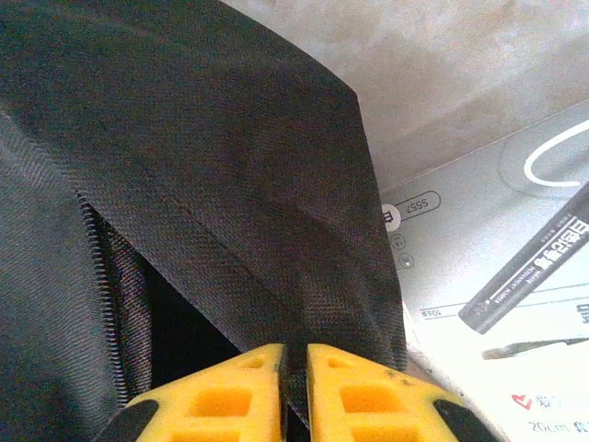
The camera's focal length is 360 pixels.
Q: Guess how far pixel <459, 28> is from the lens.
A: 0.170 m.
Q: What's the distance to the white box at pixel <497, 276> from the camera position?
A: 0.155 m.
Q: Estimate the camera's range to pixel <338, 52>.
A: 0.215 m.
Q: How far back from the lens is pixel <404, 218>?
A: 0.178 m.
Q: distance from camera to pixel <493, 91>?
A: 0.167 m.
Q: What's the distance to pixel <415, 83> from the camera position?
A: 0.190 m.
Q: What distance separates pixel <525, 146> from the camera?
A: 0.136 m.
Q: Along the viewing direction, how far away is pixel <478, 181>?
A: 0.151 m.
